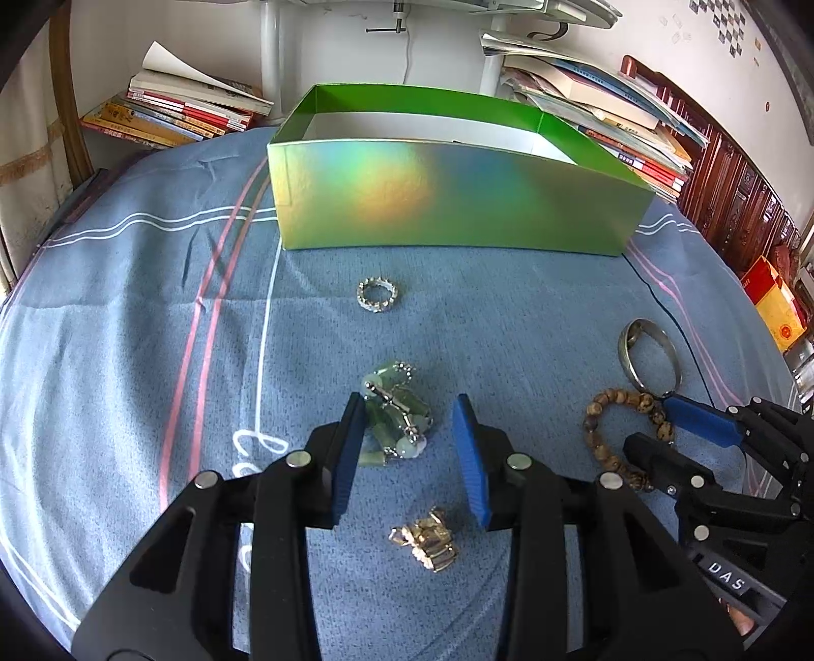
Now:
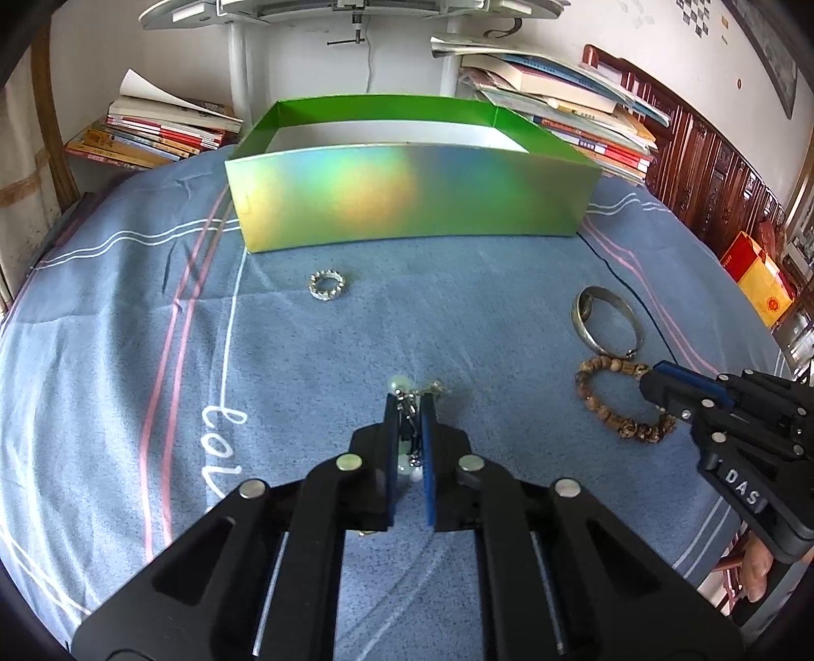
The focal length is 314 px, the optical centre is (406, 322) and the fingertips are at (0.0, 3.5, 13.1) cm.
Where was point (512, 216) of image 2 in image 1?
[560, 231]
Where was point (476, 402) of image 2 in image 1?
[537, 435]
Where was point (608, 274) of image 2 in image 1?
[651, 300]
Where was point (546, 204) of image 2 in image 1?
[593, 220]
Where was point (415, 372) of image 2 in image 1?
[477, 400]
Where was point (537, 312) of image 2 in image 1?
[591, 339]
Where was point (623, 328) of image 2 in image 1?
[663, 365]
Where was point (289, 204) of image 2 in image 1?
[335, 198]
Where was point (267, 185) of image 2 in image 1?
[312, 176]
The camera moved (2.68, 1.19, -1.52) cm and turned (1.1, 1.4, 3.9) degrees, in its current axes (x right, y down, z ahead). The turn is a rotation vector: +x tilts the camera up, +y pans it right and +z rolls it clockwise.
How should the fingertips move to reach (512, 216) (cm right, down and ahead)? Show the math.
Match in image 1: (560, 231)
Lens distortion: too large to triangulate
Estimated depth ≈ 22.2 cm
Right of the camera ≈ 8.1 cm
Down from the camera ≈ -8.2 cm
Offset = (right, down, depth) − fingertips = (8.1, -8.2, 22.2) − (0.0, 3.5, 13.1) = (8.1, -11.7, 9.1) cm
Between the fingers? no
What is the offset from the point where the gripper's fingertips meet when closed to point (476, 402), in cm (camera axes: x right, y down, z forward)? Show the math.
Match in image 1: (537, 435)
Lens distortion: too large to triangulate
Estimated depth ≈ 14.5 cm
Right of the camera ≈ 3.4 cm
Down from the camera ≈ 3.9 cm
Offset = (right, down, depth) − fingertips = (3.4, 3.9, 14.5) − (0.0, 3.5, 13.1) = (3.4, 0.4, 1.4) cm
Between the fingers? maybe
